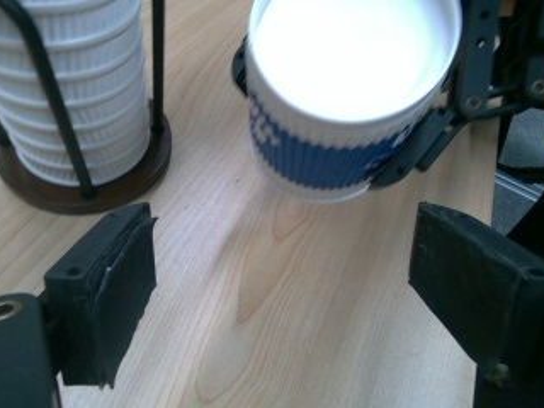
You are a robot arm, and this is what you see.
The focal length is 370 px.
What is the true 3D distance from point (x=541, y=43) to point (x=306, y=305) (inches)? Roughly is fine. The distance is about 6 in.
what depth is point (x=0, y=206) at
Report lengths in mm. The camera is 198 mm from point (x=0, y=206).
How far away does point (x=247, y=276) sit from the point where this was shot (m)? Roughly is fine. Roughly 0.21 m.
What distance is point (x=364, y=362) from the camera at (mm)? Roughly 200 mm.
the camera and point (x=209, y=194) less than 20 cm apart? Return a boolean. false
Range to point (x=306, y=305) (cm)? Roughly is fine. Its depth is about 21 cm.
